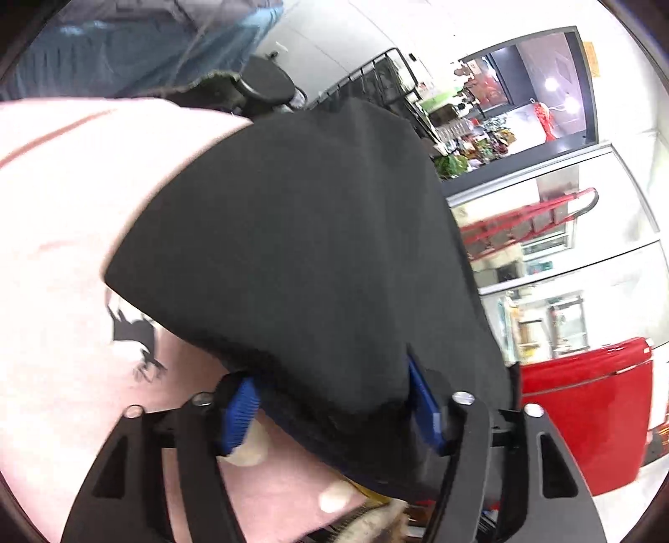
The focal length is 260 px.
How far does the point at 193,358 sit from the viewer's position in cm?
24.7

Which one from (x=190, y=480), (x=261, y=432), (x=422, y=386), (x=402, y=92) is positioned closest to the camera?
(x=190, y=480)

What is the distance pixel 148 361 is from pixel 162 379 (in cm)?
2.5

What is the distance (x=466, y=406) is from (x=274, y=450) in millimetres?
280

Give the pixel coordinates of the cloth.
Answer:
(62, 233)

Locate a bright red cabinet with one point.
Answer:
(586,401)

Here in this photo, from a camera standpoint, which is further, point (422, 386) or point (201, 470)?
point (422, 386)

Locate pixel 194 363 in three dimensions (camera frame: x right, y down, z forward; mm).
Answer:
(-155, 92, 245)

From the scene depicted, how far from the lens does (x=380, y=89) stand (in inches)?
31.71

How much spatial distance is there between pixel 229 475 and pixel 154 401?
0.392ft

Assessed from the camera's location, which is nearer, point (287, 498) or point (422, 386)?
point (422, 386)

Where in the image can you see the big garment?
(292, 233)

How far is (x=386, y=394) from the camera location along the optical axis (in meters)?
0.094

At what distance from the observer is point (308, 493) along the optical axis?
263 mm

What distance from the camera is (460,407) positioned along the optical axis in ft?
0.233

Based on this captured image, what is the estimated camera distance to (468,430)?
0.196 feet

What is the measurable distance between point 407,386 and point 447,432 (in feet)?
0.100

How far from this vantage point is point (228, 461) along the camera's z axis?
221 millimetres

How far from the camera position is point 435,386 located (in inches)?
3.41

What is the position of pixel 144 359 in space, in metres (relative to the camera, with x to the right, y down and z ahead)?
(-0.197, 0.082, 0.205)
